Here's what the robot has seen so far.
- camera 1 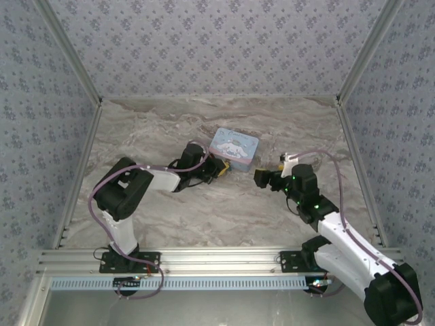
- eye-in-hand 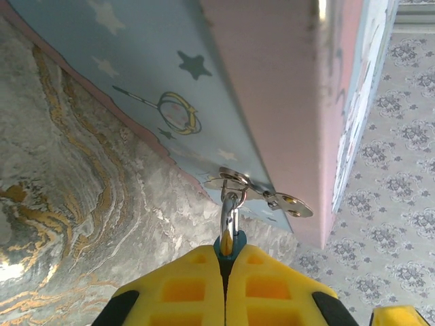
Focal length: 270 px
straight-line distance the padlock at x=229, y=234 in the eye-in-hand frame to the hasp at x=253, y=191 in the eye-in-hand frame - 1 inch
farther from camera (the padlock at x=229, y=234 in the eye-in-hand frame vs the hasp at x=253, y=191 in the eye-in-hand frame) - The hasp
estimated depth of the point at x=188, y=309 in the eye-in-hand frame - 2 inches
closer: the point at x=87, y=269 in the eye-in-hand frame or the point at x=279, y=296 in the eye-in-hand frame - The point at x=279, y=296 in the eye-in-hand frame
